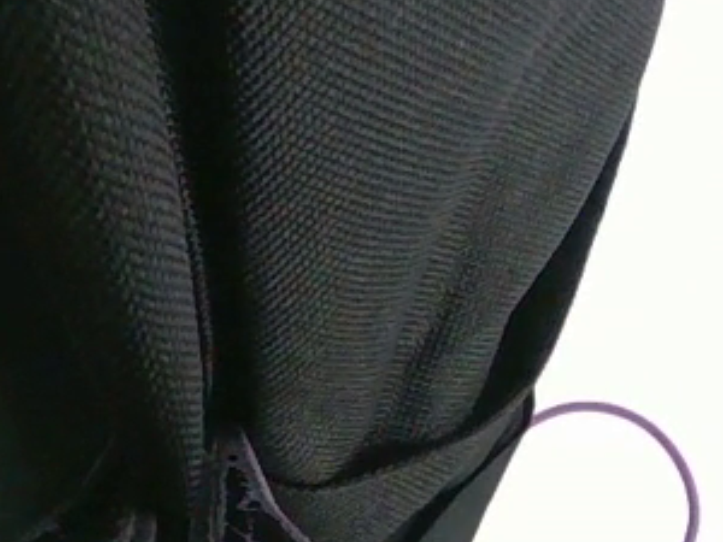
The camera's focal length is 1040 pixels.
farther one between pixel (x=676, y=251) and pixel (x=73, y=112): pixel (x=676, y=251)
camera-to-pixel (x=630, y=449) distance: 30.1 inches
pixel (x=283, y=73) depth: 4.0 inches
